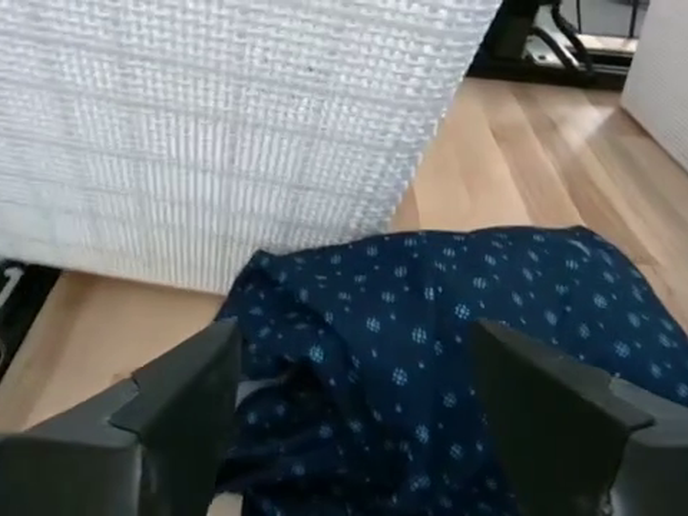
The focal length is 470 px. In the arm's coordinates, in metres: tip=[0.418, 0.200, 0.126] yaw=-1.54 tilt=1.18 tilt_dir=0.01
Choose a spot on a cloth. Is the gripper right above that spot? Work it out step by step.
Cloth: at (363, 442)
Where the gripper would land: (334, 469)
Gap right in the picture ≈ 0.009 m
Gap up in the picture ≈ 0.004 m
Picture right, in the arm's axes = (cos(yaw), sin(yaw)) = (cos(-1.54), sin(-1.54)) = (0.031, -1.000)
Picture up, in the arm's axes = (-sin(yaw), cos(yaw)) = (1.000, 0.031)
Move = gap right × picture right + gap up × picture up = 0.009 × (0.031, -1.000) + 0.004 × (1.000, 0.031) = (0.004, -0.009) m
New position = tip + move = (0.418, 0.200) + (0.004, -0.009) = (0.422, 0.191) m
Distance to move = √(0.004² + (-0.009)²) = 0.010 m
Lined up (within 0.02 m)? 0.010 < 0.02, so yes
